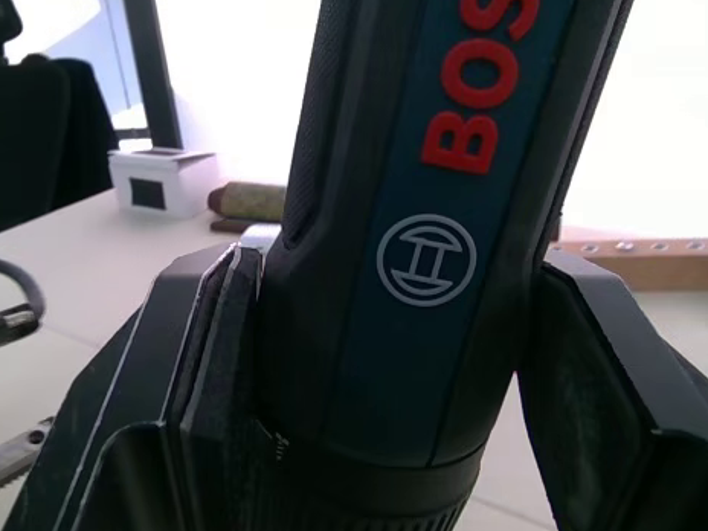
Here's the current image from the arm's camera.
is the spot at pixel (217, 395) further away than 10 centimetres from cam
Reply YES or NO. NO
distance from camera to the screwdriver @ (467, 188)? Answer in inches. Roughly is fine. The camera is 3 inches from the screwdriver @ (467, 188).
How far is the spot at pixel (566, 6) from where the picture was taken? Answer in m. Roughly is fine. Its depth is about 0.06 metres.
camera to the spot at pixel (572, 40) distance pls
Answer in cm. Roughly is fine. The spot at pixel (572, 40) sits about 6 centimetres away.
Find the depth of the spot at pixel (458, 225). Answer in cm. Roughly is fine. Looks like 7 centimetres.
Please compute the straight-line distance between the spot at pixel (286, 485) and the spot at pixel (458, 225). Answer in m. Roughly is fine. That's roughly 0.05 metres.
